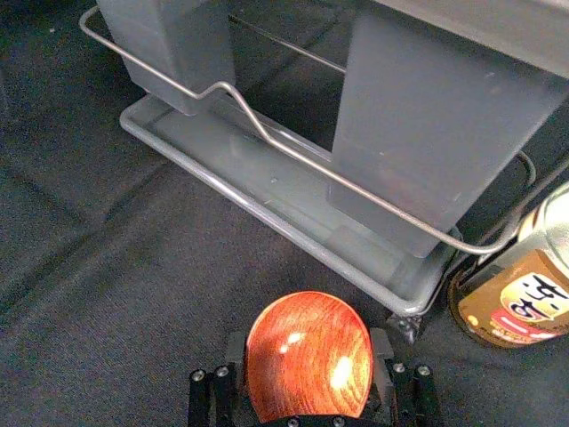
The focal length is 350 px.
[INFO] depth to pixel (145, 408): 0.175 meters
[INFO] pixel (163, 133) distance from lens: 0.247 meters
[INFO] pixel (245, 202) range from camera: 0.210 meters
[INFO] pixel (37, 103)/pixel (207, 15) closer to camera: Pixel (207, 15)
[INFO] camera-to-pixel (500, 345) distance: 0.178 meters
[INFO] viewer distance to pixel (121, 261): 0.211 meters
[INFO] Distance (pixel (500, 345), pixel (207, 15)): 0.221 meters
